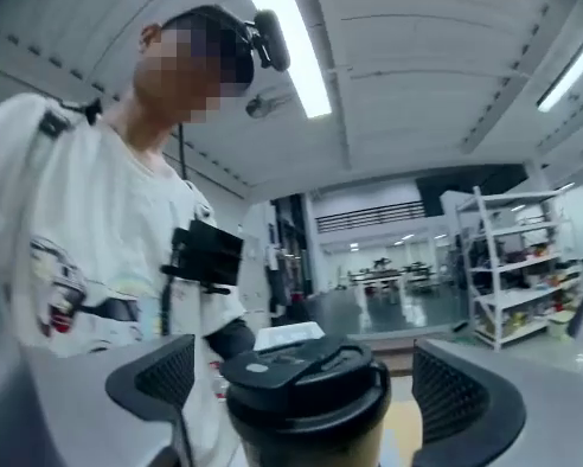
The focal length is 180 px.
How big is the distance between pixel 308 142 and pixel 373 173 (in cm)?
106.5

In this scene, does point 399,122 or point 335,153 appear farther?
point 335,153

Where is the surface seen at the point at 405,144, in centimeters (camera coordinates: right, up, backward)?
(151.9, 125.1, -207.5)

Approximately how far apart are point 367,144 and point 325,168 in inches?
28.35

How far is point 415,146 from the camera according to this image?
2099 millimetres

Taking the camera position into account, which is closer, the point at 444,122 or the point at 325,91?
the point at 325,91

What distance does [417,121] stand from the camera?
1.66 metres

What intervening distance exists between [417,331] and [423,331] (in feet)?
0.28

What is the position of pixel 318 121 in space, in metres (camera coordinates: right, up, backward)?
(0.267, 1.187, -1.751)

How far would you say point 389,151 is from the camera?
224.3 cm

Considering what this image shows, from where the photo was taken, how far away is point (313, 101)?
118.1cm

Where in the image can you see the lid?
(302,382)

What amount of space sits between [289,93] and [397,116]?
47.10 inches

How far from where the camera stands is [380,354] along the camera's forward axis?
5.725ft

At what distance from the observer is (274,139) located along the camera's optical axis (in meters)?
1.97

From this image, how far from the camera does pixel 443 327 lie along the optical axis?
182.0cm

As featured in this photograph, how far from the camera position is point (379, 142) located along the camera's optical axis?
2085 millimetres

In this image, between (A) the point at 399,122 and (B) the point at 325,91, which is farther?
(A) the point at 399,122
